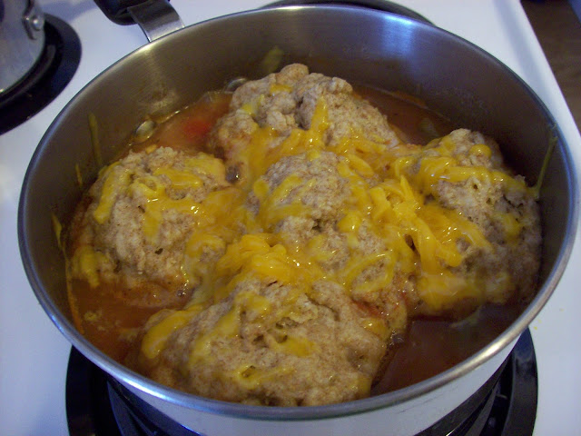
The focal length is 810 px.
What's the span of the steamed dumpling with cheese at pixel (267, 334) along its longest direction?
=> I'd guess 8.8 cm.
